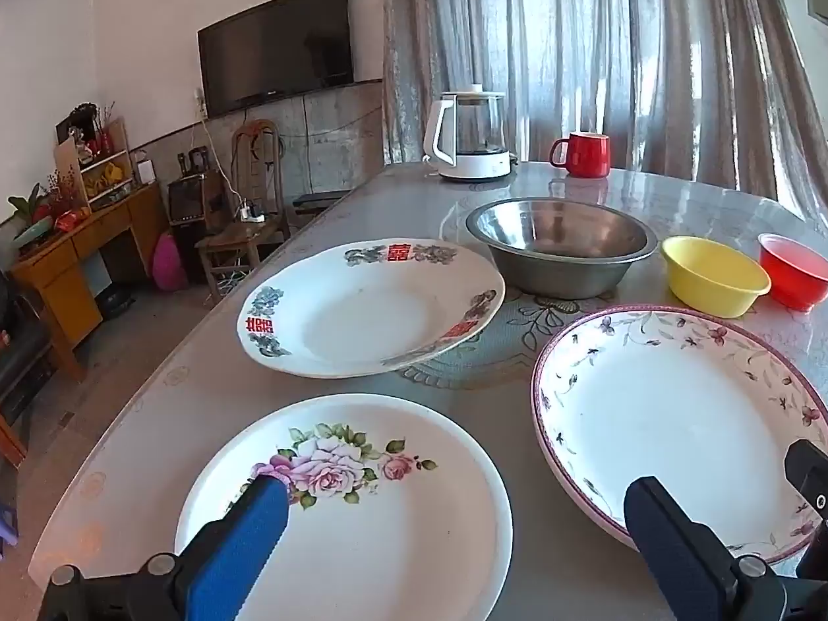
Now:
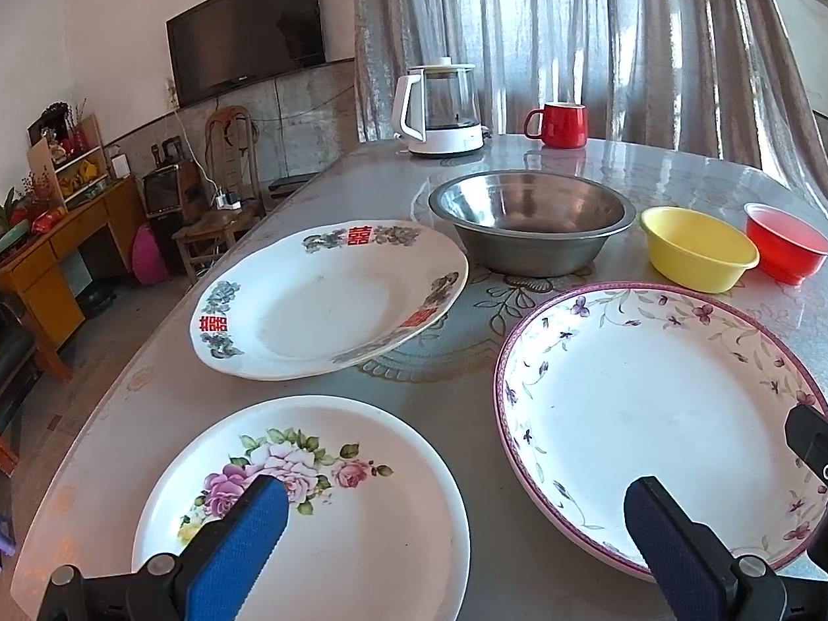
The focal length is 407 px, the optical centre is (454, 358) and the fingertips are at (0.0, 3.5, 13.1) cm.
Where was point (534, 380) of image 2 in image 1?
[564, 390]
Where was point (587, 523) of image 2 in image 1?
[614, 515]
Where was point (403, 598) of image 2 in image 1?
[445, 581]
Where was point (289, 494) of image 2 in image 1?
[335, 485]
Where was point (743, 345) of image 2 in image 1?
[753, 364]
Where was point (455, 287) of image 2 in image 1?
[493, 303]
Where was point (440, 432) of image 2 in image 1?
[479, 433]
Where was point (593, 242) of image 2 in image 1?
[618, 267]
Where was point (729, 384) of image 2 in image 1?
[740, 400]
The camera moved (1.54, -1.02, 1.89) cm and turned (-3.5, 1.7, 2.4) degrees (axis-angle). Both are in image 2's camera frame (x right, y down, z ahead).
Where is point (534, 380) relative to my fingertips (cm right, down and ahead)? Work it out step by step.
In image 1: (564, 390)
Lens distortion: small
Without the rotation = (564, 390) rotated by (3.5, -1.7, -2.4) degrees = (552, 361)
Parallax in y = 361 - 380 = -19 px
Pixels from centre = 361 - 358 = 3 px
Depth = (focal length * move down - pixels from centre * move ahead) / parallax = (407 * (-1.02) - 3 * 1.89) / (-19) = (-415.14 - 5.67) / (-19) = -420.81 / (-19) = 22.1 cm
Right of the camera = (x - centre x) * depth / focal length = (534 - 454) * 22.1 / 407 = 4.3 cm
Down from the camera = (y - centre y) * depth / focal length = (380 - 358) * 22.1 / 407 = 1.2 cm
Offset = (right, down, depth) - fingertips = (4.3, 1.2, 22.1) - (0.0, 3.5, 13.1) = (4.3, -2.3, 9.0) cm
If I closed now, would that point be between the fingertips? no
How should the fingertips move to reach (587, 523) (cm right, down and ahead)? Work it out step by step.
In image 1: (614, 515)
Lens distortion: noticeable, but triangulation still works here
Without the rotation = (614, 515) rotated by (3.5, -1.7, -2.4) degrees = (603, 479)
Parallax in y = 479 - 523 = -44 px
Pixels from centre = 479 - 358 = 121 px
Depth = (focal length * move down - pixels from centre * move ahead) / parallax = (407 * (-1.02) - 121 * 1.89) / (-44) = (-415.14 - 228.69) / (-44) = -643.83 / (-44) = 14.6 cm
Right of the camera ≈ 5.3 cm
Down from the camera ≈ 6.5 cm
Offset = (right, down, depth) - fingertips = (5.3, 6.5, 14.6) - (0.0, 3.5, 13.1) = (5.3, 3.0, 1.5) cm
If I closed now, would that point be between the fingertips? no
